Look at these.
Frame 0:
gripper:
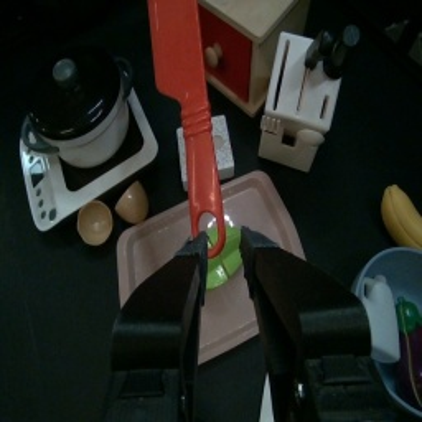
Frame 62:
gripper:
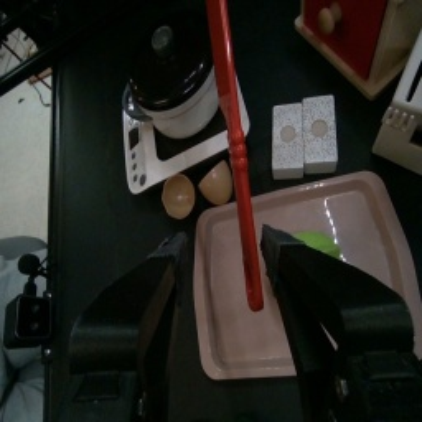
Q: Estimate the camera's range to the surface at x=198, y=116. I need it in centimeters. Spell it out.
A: Thirty-one centimetres
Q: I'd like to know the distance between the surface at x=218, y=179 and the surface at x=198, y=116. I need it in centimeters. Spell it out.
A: Six centimetres
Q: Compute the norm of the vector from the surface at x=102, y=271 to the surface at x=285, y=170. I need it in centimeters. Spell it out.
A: Twenty-seven centimetres
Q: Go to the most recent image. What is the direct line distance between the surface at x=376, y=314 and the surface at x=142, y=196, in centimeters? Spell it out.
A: Thirty-five centimetres
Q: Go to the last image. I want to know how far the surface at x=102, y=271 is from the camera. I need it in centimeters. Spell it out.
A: Thirty-seven centimetres
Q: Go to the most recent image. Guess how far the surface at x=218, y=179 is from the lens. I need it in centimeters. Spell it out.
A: Thirty-one centimetres
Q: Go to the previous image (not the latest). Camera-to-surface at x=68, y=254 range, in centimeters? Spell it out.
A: Thirty-four centimetres
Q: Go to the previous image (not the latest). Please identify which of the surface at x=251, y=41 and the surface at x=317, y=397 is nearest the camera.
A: The surface at x=317, y=397
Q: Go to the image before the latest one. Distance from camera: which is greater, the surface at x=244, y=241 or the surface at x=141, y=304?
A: The surface at x=244, y=241
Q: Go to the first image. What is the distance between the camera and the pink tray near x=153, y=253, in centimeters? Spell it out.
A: Thirty-three centimetres
